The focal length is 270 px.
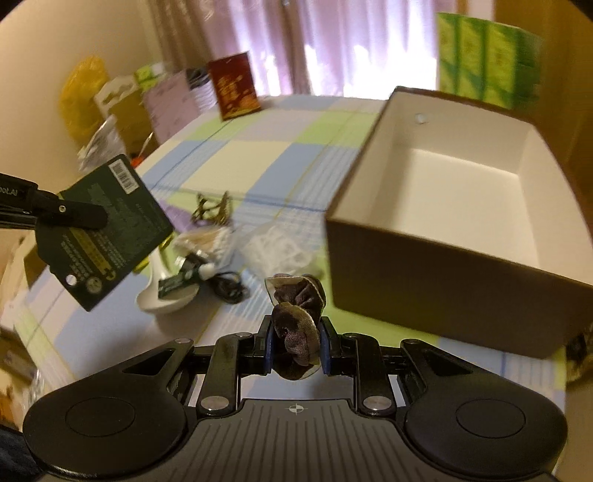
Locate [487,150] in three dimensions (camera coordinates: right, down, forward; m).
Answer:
(0.322, -0.177, 0.357)

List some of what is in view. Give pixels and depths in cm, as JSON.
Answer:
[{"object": "open box", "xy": [426, 256], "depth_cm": 16.2}]

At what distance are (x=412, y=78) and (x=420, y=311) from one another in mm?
1418

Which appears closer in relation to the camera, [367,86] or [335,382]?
[335,382]

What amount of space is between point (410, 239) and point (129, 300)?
32.5cm

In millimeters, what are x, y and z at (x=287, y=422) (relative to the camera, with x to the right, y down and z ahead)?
(-2, 35, 52)

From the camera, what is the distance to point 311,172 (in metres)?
0.42

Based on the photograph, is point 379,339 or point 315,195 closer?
point 379,339

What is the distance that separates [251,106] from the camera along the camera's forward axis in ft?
2.01

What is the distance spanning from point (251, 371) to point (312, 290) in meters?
0.05

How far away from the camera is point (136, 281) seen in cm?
32.5

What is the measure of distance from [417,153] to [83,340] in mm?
582

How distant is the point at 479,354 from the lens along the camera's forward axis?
0.20 m

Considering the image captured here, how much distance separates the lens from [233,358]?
7.8 cm

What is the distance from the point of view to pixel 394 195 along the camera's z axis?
1.174ft

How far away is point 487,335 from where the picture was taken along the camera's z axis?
0.19 m

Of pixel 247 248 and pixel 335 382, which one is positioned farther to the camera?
pixel 247 248

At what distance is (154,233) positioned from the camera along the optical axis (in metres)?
0.22
